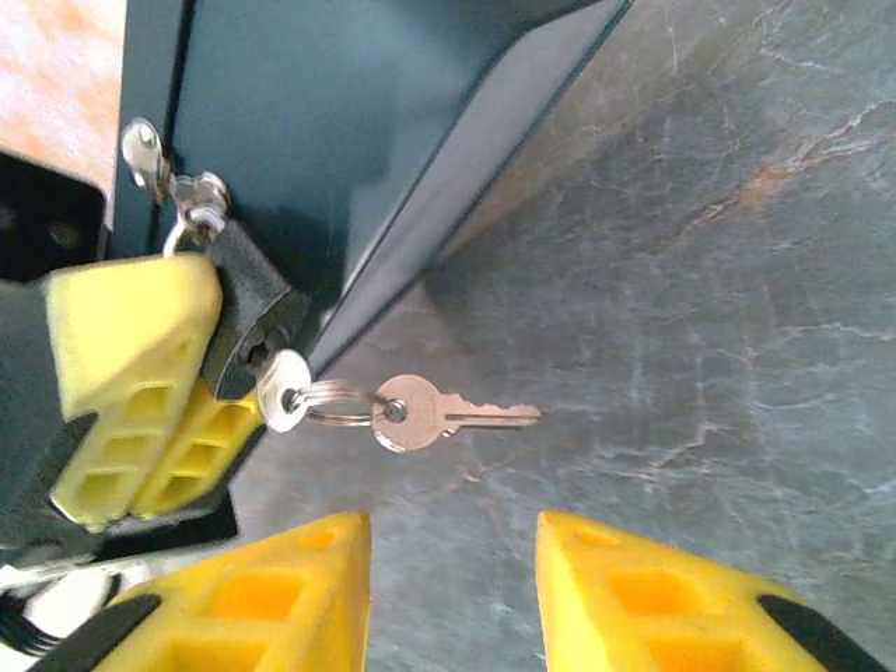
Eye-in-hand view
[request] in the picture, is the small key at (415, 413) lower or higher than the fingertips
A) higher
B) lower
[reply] A
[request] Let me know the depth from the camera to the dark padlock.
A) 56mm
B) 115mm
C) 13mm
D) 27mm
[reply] B
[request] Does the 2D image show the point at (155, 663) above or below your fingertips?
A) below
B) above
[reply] A
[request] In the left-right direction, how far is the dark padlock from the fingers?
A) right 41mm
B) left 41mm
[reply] B
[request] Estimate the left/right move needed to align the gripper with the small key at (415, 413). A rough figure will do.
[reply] Left 9mm.
